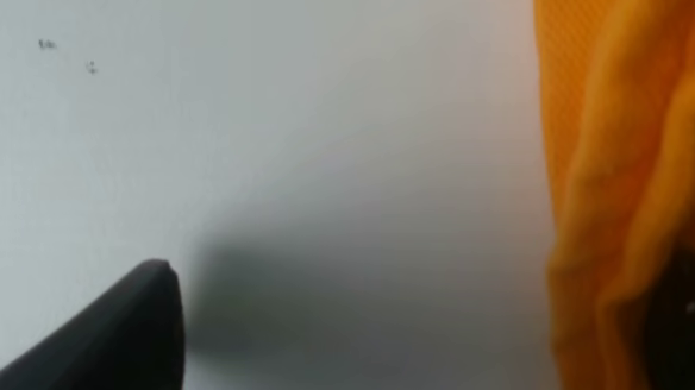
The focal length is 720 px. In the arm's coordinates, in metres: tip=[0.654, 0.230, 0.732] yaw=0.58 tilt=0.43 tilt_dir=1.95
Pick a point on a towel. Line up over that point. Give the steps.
Towel: pixel (665, 58)
Going straight down, the gripper lands at: (405, 278)
Error right in the picture ~ 0.040 m
Error up in the picture ~ 0.037 m
Picture right, in the arm's axes = (cos(yaw), sin(yaw)) = (cos(0.58), sin(0.58)) = (0.836, 0.548)
Picture up, in the arm's axes = (-sin(yaw), cos(yaw)) = (-0.548, 0.836)
Move = error right * picture right + error up * picture up = 0.040 * (0.836, 0.548) + 0.037 * (-0.548, 0.836) = (0.013, 0.053) m
Target = tip + move = (0.654, 0.230) + (0.013, 0.053) = (0.667, 0.283) m
Length of the move = sqrt(0.013**2 + 0.053**2) = 0.055 m
Lined up before the move (within 0.02 m)? 0.055 >= 0.02, so no
